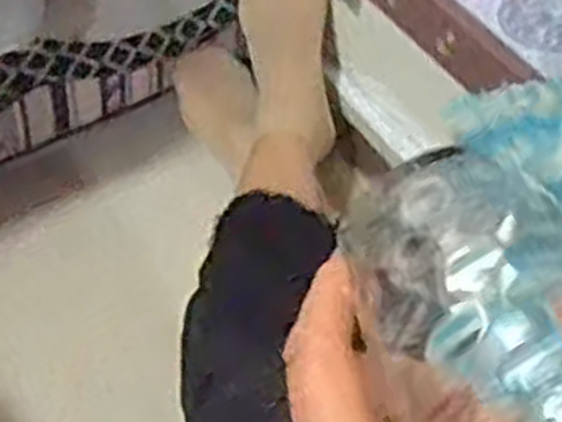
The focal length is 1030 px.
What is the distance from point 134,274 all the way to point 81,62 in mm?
234

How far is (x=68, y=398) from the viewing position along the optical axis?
3.460 feet

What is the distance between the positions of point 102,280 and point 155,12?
0.911 ft

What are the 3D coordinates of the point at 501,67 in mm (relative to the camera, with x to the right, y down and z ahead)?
(183, -119, 842)

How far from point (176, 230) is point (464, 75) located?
36.4cm

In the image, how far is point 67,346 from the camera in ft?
3.450

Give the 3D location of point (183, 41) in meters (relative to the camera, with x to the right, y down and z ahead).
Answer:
(-0.095, -0.166, 1.012)

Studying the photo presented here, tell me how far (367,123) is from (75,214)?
30.3 cm

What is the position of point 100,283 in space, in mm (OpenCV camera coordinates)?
(-181, 73, 1062)

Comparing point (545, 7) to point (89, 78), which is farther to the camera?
point (89, 78)

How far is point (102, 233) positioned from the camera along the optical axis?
105.3cm

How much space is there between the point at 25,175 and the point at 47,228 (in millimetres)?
59

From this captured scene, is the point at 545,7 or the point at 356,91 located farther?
the point at 356,91

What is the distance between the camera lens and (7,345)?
1.029 meters

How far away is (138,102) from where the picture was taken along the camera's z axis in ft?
3.368

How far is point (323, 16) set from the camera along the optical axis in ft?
3.313

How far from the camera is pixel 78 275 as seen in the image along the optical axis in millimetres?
1049

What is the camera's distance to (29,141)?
3.241 ft

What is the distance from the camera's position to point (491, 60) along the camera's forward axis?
2.773ft

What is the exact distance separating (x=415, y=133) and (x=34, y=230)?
38.3 cm

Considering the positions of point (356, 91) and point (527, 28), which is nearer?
point (527, 28)
